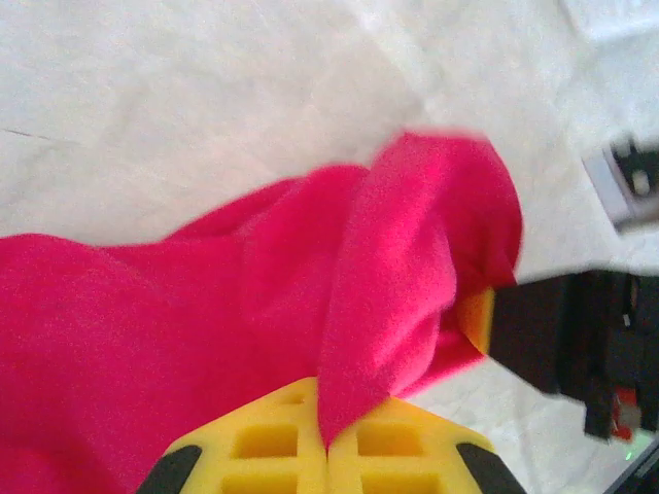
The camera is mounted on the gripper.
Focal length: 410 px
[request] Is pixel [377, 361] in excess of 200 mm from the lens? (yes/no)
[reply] no
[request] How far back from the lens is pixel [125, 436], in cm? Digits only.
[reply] 19.1
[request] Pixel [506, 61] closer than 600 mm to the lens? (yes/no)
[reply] yes
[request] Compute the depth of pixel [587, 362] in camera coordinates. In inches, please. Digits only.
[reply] 6.8
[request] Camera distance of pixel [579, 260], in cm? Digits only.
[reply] 35.7
